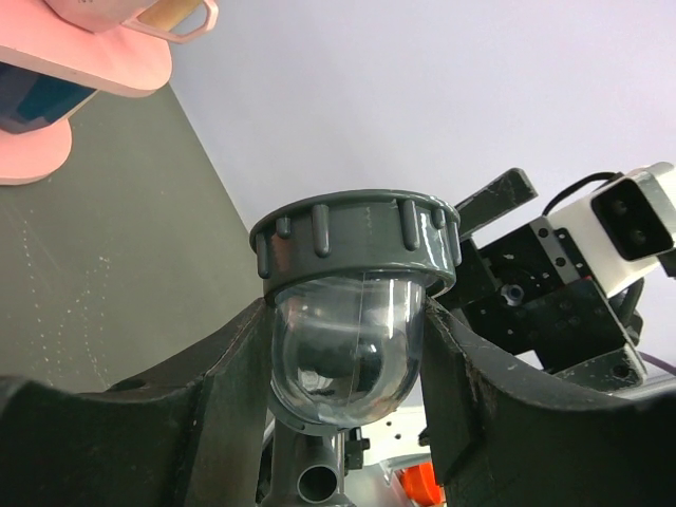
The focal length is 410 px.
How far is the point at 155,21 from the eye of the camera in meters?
0.403

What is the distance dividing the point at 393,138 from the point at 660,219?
563 mm

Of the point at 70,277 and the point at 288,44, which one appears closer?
the point at 70,277

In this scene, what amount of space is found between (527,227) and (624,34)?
56.2 cm

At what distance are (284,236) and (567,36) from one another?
2.310 feet

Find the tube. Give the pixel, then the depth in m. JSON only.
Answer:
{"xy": [349, 349], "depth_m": 0.119}

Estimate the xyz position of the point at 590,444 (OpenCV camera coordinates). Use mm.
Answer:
(29, 22, 47)

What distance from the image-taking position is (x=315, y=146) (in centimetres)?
77.0

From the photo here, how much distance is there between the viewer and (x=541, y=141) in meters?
0.668

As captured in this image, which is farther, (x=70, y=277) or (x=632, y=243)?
(x=70, y=277)

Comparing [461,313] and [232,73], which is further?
[232,73]

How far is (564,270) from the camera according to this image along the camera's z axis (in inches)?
9.58

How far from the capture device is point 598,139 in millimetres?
646

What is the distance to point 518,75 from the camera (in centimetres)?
65.7

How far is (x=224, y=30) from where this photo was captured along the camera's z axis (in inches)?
30.56

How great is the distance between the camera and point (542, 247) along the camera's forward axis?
249 mm

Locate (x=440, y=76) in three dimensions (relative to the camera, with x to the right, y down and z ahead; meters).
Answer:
(0.163, -0.297, 0.688)

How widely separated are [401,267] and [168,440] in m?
0.076
